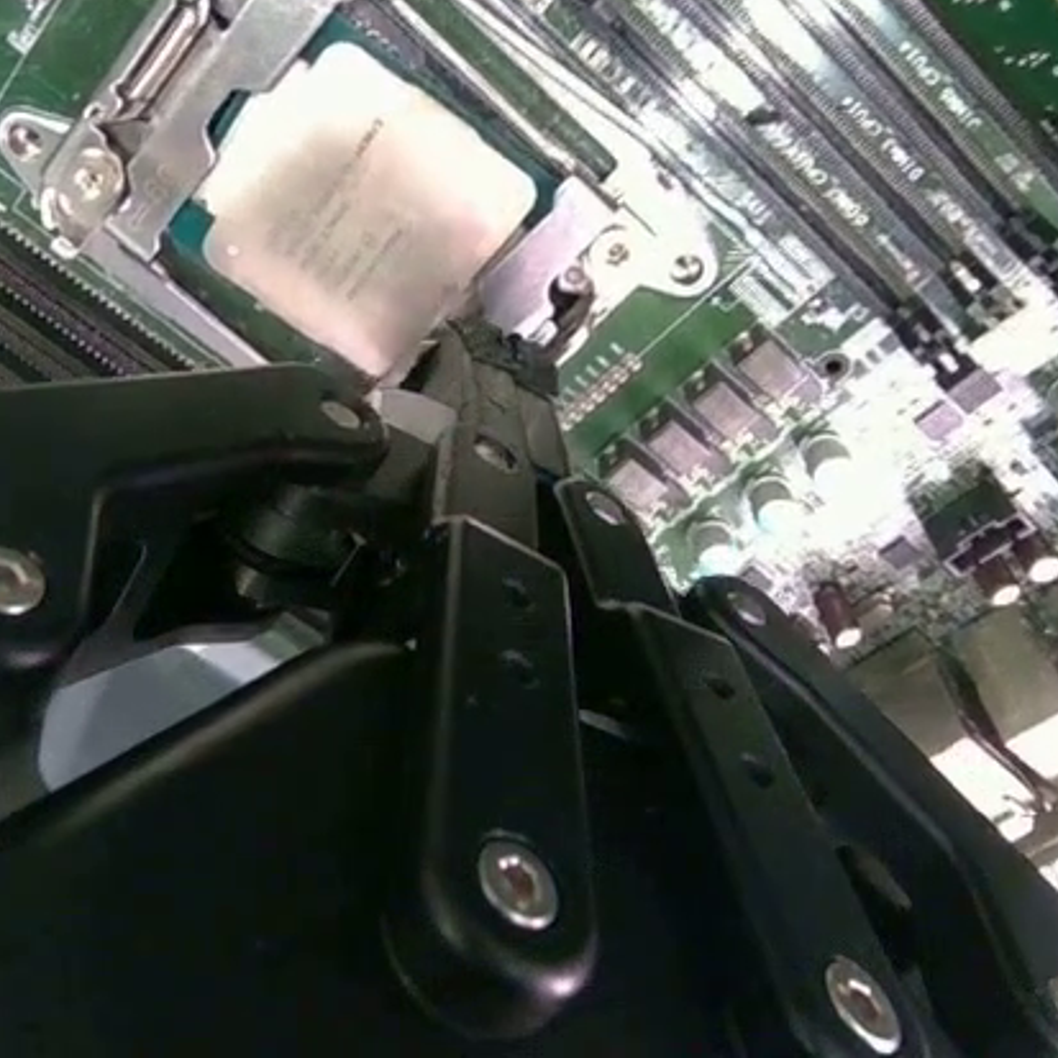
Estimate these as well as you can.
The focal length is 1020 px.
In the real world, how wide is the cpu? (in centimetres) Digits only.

4.3

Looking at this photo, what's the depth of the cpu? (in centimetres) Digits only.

15.7

